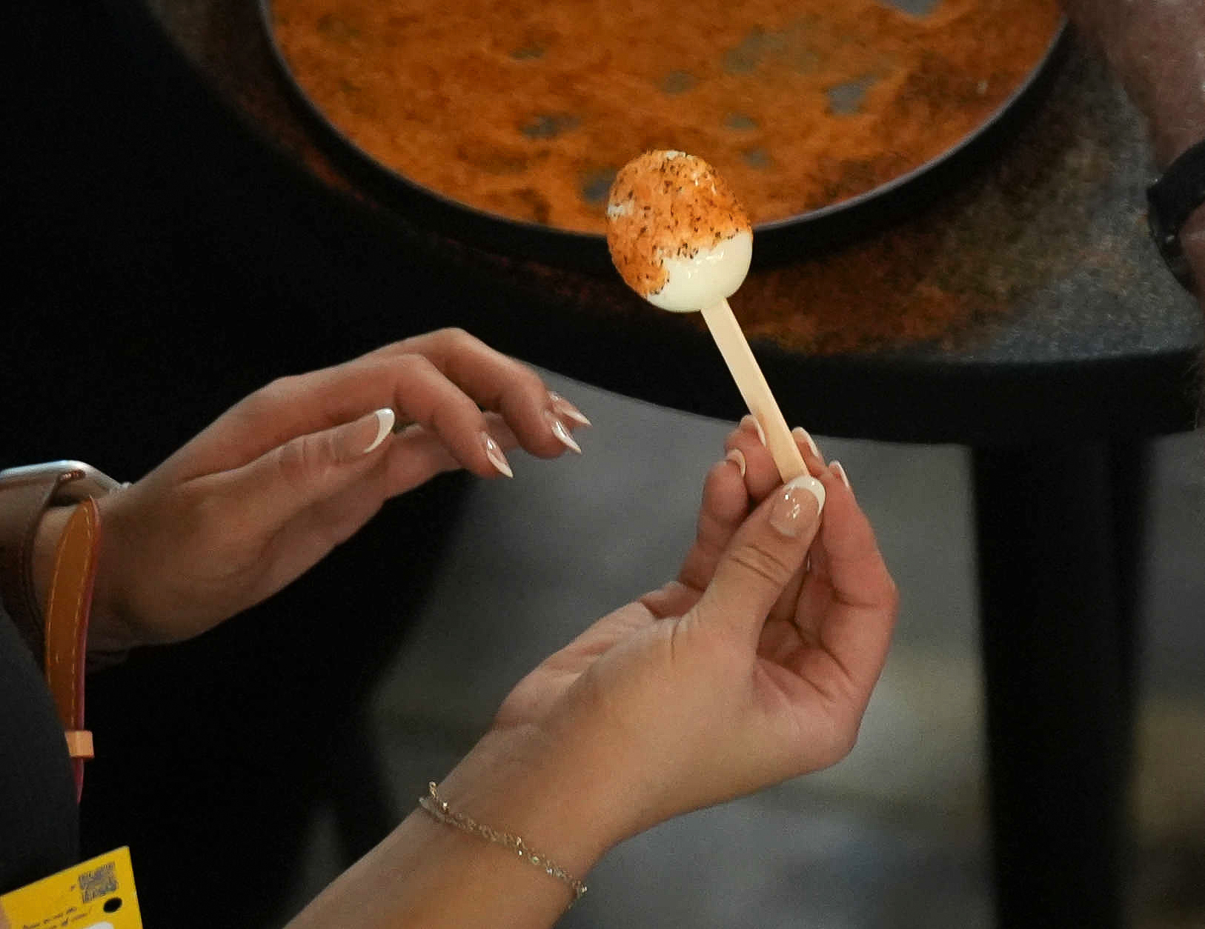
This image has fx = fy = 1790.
- What does the wooden stick measure across, in centimetres?
= 0.8
- Guess how far the wooden stick is from the lens. I need it in centimetres.
= 53.9
- Determine the distance from the white egg @ (705, 275) to the gold chain bracelet @ (496, 838). I need it in centimetres.
= 18.6
- i need the depth for the white egg @ (705, 275)
I need it in centimetres.
= 53.1
